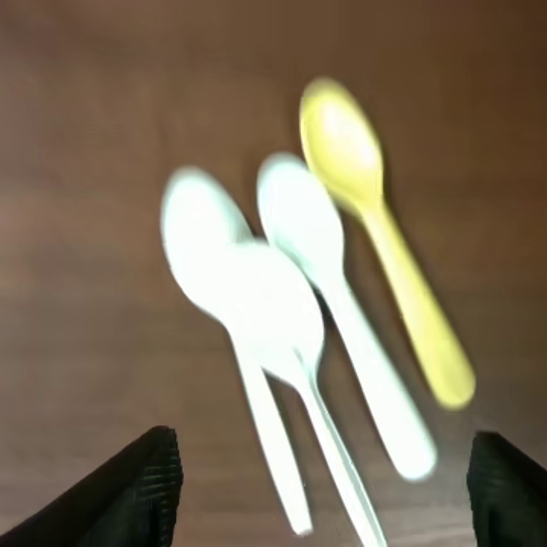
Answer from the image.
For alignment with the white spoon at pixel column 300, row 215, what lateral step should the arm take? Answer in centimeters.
1.1 cm left
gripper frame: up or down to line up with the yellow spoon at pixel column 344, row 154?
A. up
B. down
A
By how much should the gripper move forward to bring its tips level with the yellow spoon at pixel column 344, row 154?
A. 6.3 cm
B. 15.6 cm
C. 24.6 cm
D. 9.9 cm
B
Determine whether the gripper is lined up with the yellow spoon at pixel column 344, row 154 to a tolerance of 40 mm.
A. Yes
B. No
A
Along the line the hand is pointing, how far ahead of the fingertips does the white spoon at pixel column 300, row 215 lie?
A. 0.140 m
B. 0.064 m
A
